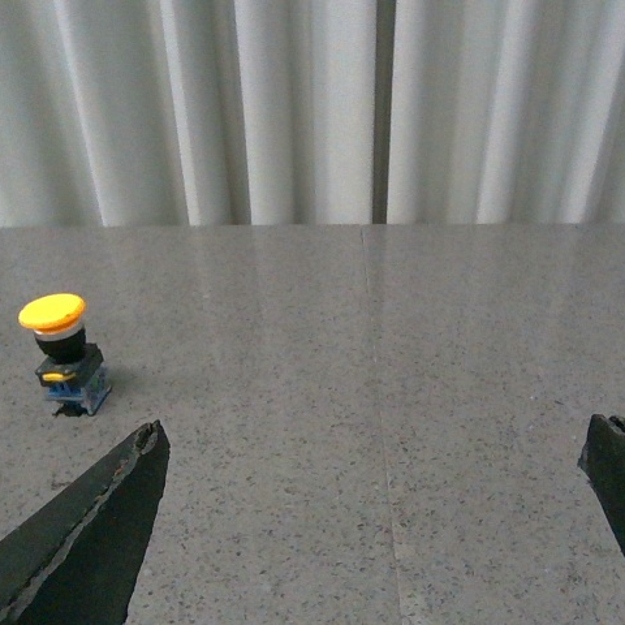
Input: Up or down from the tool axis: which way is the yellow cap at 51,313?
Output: down
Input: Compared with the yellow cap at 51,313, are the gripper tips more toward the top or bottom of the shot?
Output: bottom
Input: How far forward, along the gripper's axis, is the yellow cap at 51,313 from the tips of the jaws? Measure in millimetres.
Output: 197
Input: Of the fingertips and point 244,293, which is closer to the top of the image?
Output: point 244,293
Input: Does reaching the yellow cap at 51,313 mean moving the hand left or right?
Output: left
